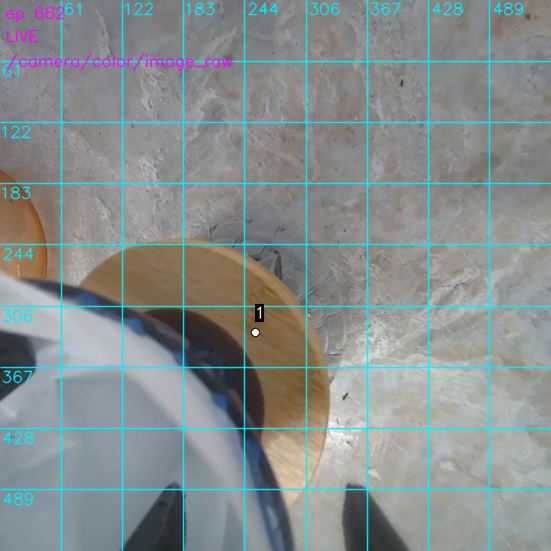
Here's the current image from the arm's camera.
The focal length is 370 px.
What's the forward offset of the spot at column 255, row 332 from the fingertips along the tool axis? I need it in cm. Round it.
4cm.
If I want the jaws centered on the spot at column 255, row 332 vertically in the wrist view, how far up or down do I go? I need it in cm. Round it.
Up: 3cm.
